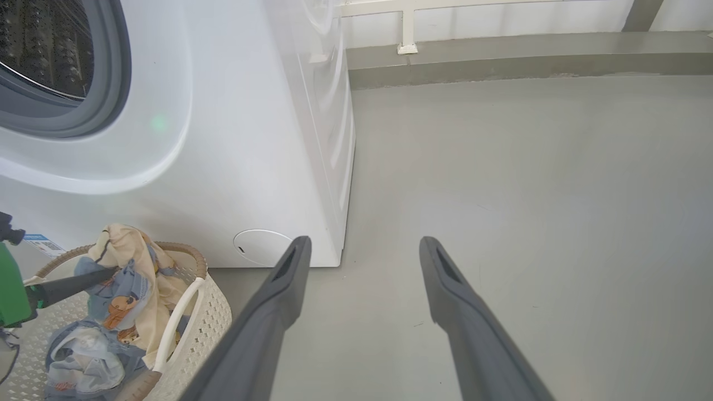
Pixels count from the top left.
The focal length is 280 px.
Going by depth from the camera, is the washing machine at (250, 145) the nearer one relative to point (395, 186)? yes
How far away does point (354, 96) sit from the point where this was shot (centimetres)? 92.3
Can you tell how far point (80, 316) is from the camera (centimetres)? 39.9
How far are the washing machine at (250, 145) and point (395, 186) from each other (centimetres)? 36.8
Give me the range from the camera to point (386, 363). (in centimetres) 35.5
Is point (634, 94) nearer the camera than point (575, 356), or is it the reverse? point (575, 356)
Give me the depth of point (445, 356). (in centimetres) 35.5
